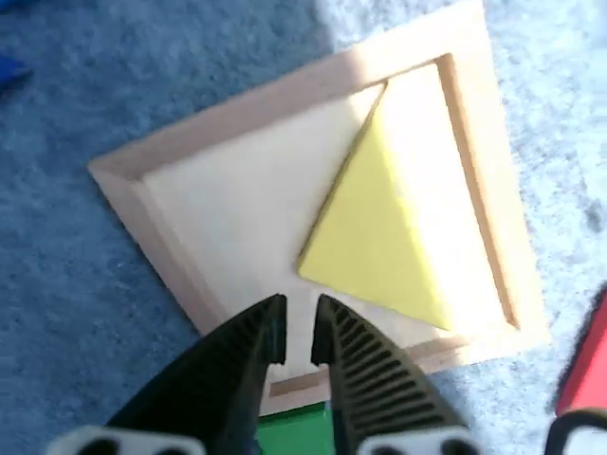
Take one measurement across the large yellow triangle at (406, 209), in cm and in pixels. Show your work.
Actual size: about 5.4 cm
Endpoints: (309, 236), (469, 192)
Size in pixels = sqrt((469 - 309)^2 + (236 - 192)^2) = 166 px
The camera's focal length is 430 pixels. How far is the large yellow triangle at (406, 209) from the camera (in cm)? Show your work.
Depth = focal length * actual size / size in pixels = 430 * 5.4 / 166 = 14.0 cm
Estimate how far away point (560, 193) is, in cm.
13.9
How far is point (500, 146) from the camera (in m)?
0.13
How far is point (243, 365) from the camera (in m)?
0.10
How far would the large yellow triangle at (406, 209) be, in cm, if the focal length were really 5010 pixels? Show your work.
Depth = focal length * actual size / size in pixels = 5010 * 5.4 / 166 = 163.0 cm
